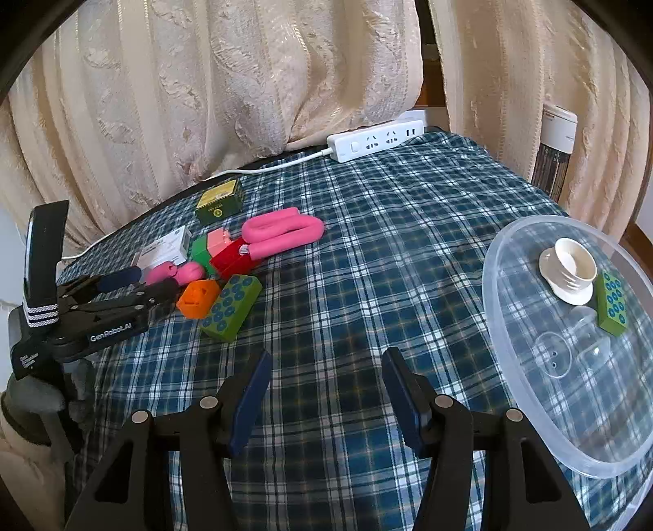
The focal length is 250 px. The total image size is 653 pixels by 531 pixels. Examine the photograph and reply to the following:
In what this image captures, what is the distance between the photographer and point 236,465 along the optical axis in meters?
0.123

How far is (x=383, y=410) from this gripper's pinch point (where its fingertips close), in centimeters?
4.8

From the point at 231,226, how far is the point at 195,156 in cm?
25.8

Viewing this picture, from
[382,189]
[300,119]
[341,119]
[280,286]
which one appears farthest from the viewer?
[300,119]

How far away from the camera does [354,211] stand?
26.8cm

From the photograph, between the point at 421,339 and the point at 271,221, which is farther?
the point at 271,221

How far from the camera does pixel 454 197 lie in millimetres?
252

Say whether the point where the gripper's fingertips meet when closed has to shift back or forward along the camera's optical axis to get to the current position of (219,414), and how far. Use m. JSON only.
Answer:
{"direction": "back", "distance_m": 0.058}

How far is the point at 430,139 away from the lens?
1.204 ft

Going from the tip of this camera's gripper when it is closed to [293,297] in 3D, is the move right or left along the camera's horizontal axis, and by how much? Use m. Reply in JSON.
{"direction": "left", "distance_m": 0.030}

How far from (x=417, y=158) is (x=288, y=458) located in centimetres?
39.8

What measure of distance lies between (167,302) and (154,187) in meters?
0.388

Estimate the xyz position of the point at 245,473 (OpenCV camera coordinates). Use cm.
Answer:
(-5.1, 11.6, 11.9)

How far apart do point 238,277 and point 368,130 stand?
31.6 cm

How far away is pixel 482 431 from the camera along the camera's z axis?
2.43 inches

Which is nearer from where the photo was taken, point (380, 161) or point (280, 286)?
point (280, 286)

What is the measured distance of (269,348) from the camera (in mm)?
179

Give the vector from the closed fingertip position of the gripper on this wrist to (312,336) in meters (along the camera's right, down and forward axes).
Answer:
(-0.012, -0.002, 0.049)

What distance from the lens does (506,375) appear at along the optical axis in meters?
0.099

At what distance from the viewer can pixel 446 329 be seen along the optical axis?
0.516 feet

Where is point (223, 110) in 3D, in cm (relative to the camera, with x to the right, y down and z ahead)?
(-17.4, -29.3, 31.5)

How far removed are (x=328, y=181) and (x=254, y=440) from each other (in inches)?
12.49

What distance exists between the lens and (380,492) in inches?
3.99

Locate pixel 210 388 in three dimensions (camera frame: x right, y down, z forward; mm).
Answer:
(-89, 76, 164)

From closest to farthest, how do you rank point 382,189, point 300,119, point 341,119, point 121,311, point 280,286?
point 121,311 < point 280,286 < point 382,189 < point 341,119 < point 300,119

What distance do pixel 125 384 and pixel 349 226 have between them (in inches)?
11.20

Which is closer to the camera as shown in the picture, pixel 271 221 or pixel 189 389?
pixel 189 389
